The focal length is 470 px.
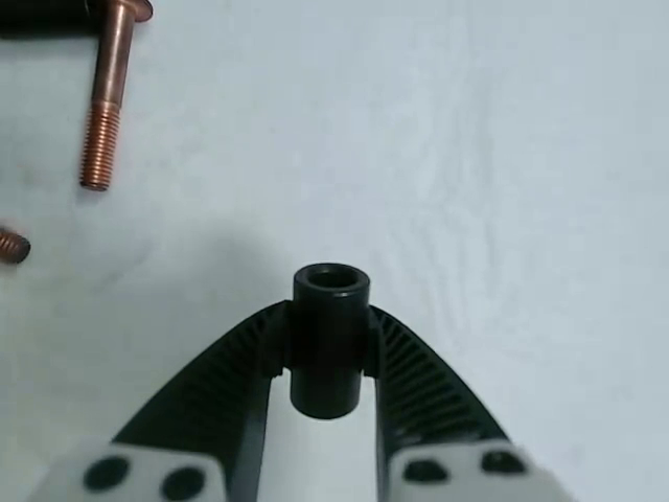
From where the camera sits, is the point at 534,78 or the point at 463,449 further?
the point at 534,78

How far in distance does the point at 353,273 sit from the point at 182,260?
0.066m

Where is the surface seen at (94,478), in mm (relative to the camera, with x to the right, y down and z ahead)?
(-37, 34, 71)

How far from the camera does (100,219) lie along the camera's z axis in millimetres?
163

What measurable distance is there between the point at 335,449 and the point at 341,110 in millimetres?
120

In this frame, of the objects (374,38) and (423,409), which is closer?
(423,409)

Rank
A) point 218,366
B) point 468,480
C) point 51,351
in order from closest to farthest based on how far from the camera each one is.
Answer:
point 468,480 < point 218,366 < point 51,351

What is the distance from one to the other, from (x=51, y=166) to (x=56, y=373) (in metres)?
0.070

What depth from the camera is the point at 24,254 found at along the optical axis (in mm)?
158

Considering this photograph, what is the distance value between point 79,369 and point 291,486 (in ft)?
0.259

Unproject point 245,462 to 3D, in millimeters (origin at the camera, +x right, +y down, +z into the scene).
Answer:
(-17, 37, 83)

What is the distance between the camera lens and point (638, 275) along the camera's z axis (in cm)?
17.6

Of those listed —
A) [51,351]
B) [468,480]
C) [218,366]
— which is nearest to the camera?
[468,480]

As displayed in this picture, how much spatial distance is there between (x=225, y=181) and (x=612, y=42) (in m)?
0.163

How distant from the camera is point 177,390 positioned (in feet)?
0.317

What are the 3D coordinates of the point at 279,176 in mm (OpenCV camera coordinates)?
(-23, -27, 170)

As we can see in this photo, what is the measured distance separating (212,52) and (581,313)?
0.166 m

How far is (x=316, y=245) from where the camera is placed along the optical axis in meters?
0.168

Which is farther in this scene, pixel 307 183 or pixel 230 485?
pixel 307 183

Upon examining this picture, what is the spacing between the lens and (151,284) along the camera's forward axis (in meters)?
0.161

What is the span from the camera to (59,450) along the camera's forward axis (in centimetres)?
15.0

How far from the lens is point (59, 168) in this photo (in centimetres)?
16.4

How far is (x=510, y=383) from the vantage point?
166 mm
